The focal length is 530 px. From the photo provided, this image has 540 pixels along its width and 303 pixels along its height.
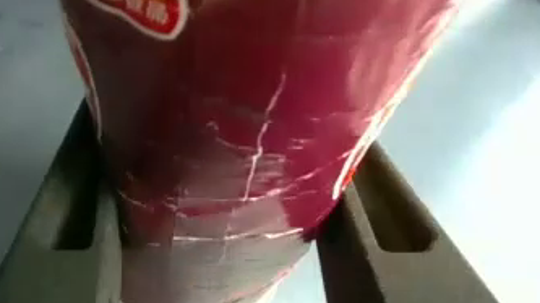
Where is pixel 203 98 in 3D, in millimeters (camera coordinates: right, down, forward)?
(-8, -6, 62)

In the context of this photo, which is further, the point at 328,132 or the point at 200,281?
the point at 200,281

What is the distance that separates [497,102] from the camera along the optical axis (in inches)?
12.75

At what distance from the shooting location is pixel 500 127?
1.029 feet

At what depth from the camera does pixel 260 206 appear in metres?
0.08

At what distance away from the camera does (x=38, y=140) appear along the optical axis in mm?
247

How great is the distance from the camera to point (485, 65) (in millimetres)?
340

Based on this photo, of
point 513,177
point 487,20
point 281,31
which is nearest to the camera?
point 281,31

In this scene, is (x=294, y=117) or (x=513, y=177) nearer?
(x=294, y=117)

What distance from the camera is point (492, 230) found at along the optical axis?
0.28 m

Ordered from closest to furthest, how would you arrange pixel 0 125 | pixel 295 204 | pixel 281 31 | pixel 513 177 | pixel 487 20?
pixel 281 31 < pixel 295 204 < pixel 0 125 < pixel 513 177 < pixel 487 20

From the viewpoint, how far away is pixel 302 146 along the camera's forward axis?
0.07 m

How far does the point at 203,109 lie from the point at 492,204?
0.25m

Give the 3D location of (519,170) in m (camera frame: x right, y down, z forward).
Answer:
(0.123, 0.009, 0.299)

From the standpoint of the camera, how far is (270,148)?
0.07 metres

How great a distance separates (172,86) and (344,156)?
2.9 cm

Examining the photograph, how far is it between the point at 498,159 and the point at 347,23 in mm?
269

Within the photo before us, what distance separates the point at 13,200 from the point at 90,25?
19.7cm

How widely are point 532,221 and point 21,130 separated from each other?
250 mm

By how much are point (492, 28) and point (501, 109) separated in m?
0.07

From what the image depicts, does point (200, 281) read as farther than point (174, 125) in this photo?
Yes

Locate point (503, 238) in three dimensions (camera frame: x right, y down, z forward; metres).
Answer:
(0.105, 0.040, 0.274)

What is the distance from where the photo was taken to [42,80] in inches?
10.56
